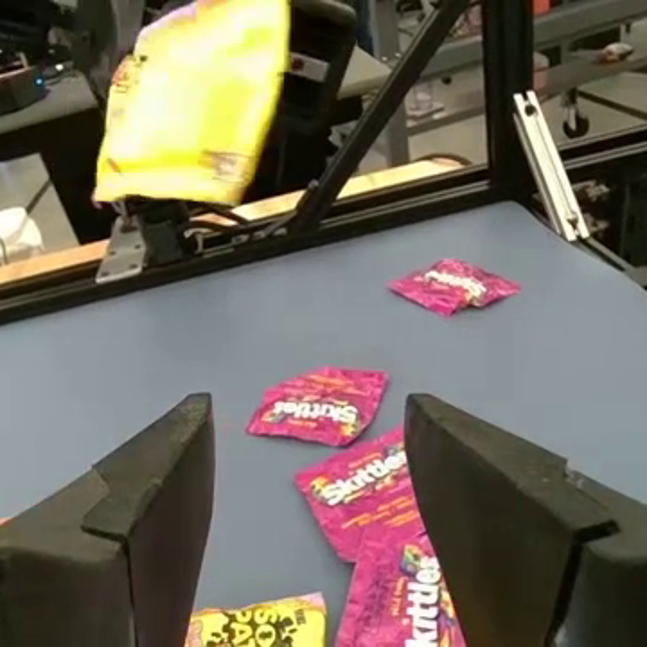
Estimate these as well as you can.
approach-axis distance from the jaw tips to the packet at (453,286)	36 cm.
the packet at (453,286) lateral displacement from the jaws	Right: 15 cm.
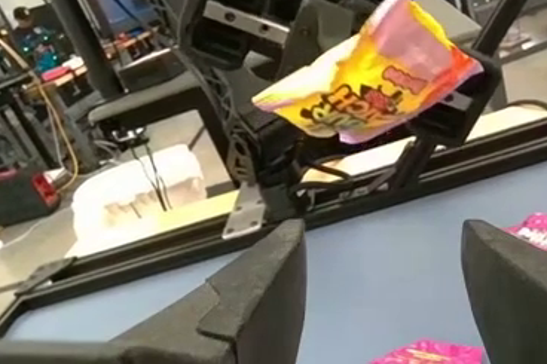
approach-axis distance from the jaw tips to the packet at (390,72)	8 cm.
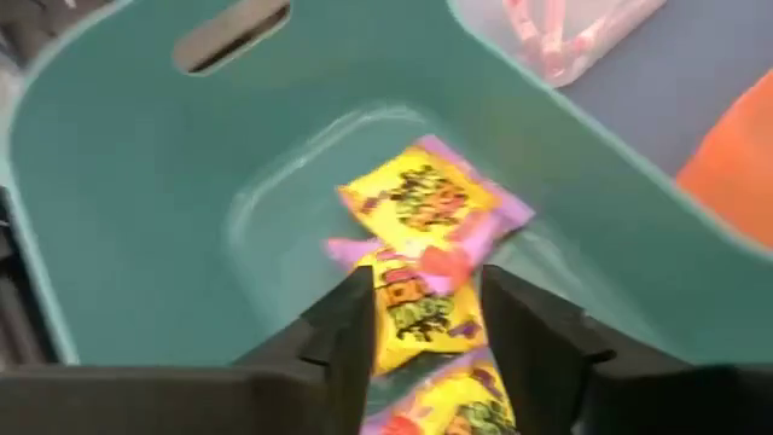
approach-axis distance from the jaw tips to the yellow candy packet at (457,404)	4 cm.
